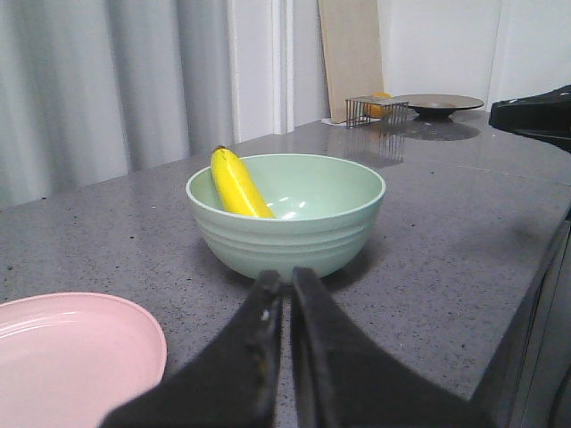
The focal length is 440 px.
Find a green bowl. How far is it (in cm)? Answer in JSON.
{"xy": [324, 198], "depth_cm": 51.9}
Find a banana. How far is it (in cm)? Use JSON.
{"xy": [241, 196], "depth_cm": 44.8}
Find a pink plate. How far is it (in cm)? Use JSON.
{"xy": [82, 352], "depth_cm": 33.8}
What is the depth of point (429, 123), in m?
1.18
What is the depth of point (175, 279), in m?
0.44
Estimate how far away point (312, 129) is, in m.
1.10
